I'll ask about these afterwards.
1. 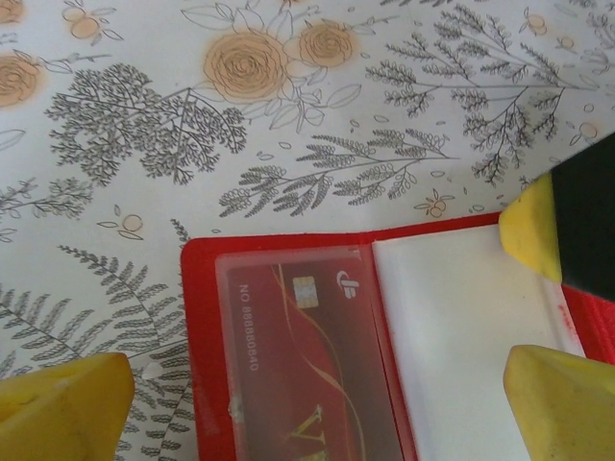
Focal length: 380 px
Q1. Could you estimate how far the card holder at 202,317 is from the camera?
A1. 11.7 cm.

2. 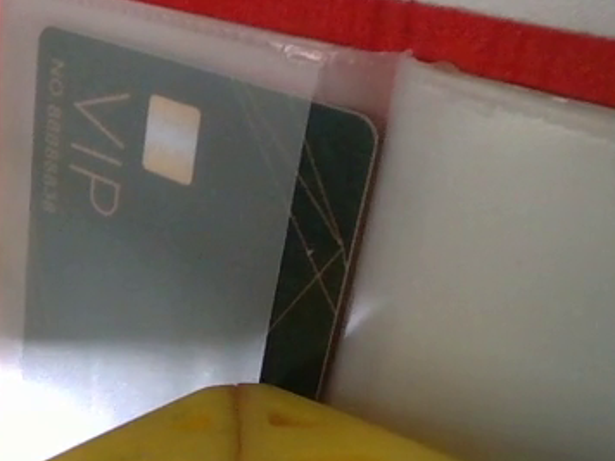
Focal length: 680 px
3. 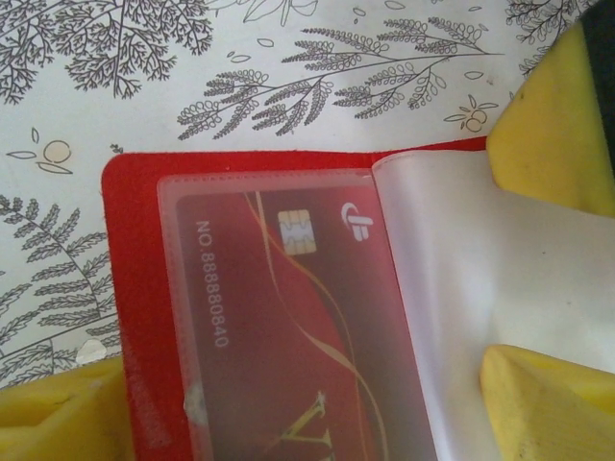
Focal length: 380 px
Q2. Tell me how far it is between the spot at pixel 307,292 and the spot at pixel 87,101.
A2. About 9.0 cm.

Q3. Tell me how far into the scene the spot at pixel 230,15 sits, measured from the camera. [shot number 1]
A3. Roughly 18.6 cm.

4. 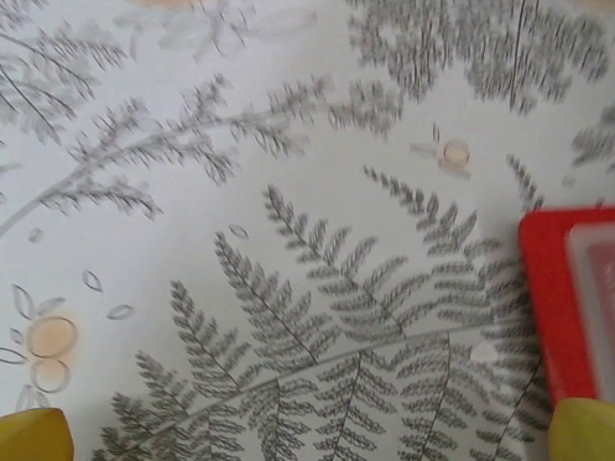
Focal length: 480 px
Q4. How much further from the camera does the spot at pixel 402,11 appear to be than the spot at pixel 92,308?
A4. 2.9 cm, approximately.

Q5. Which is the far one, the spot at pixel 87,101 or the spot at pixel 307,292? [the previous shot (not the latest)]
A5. The spot at pixel 87,101 is the more distant one.

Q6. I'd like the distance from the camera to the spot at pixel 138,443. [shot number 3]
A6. Around 6.8 cm.

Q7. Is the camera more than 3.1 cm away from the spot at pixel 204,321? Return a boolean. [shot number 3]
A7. true

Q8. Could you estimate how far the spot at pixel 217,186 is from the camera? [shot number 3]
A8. The spot at pixel 217,186 sits about 8.5 cm away.

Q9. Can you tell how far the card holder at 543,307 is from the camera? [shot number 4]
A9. About 12.6 cm.

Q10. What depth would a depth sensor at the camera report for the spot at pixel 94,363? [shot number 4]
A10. Estimated at 12.6 cm.

